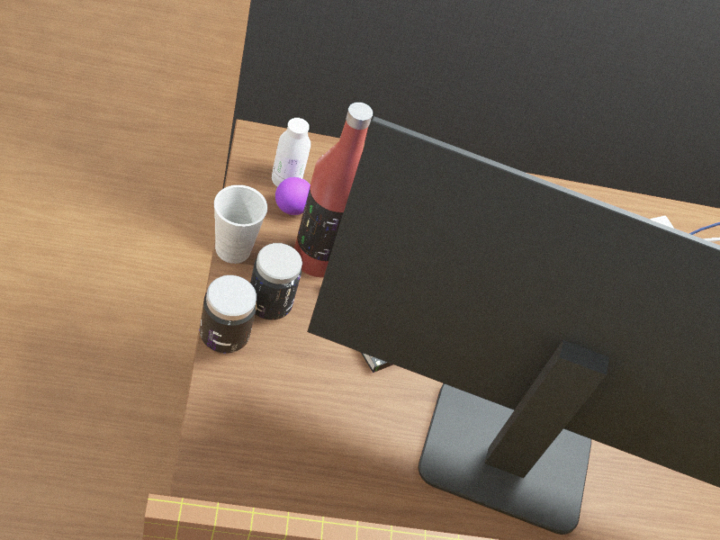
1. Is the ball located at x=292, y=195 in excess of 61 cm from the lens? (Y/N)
Y.
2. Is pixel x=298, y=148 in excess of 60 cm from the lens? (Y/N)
Y.
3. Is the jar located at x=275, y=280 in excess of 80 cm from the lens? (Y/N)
Y.
